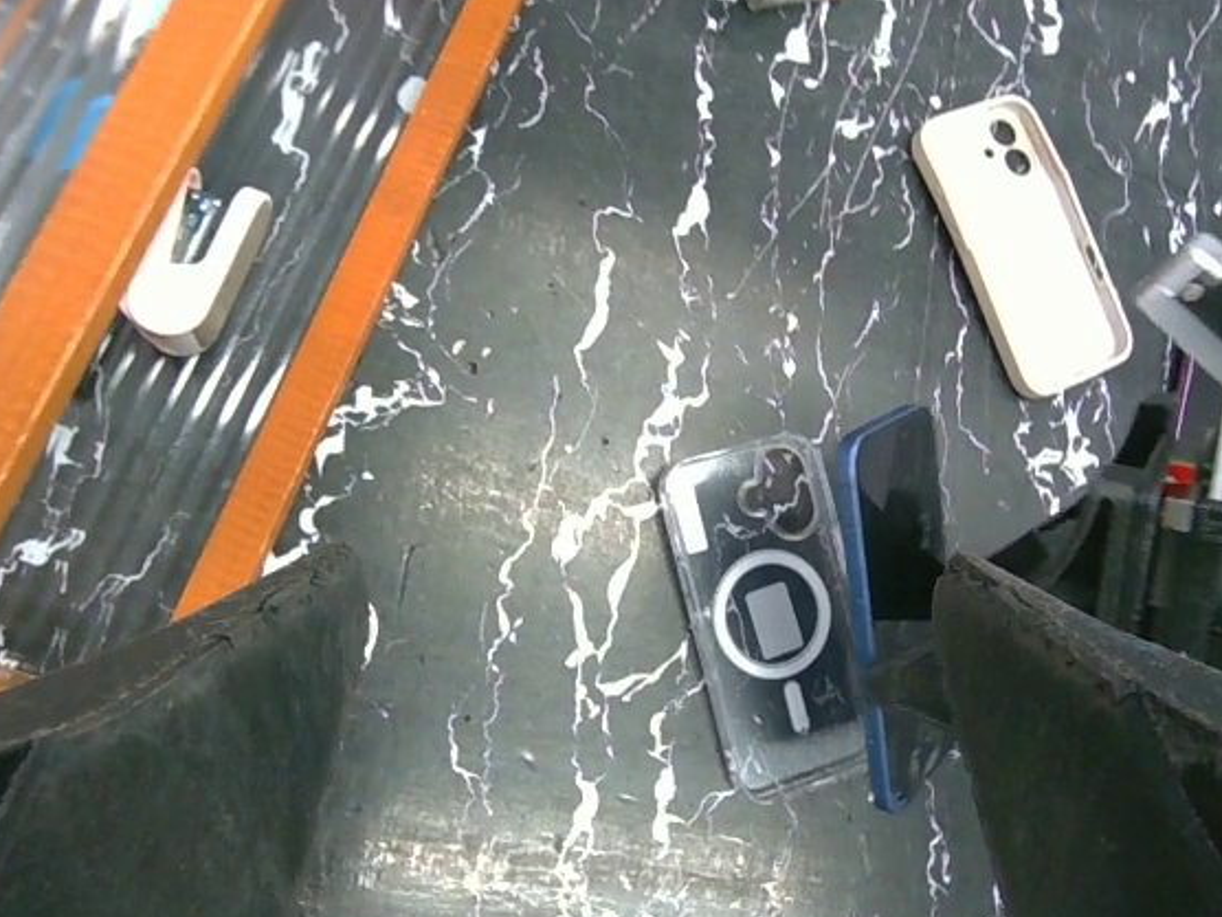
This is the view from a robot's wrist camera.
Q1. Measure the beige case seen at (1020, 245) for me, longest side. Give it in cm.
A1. I'd guess 15.3 cm.

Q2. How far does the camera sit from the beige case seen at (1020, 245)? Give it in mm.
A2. 486 mm, roughly.

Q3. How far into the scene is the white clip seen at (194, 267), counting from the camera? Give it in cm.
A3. 33.0 cm or so.

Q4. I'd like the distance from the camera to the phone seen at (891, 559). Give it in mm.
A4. Looks like 339 mm.

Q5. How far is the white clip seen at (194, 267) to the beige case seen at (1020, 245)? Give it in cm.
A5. 38.4 cm

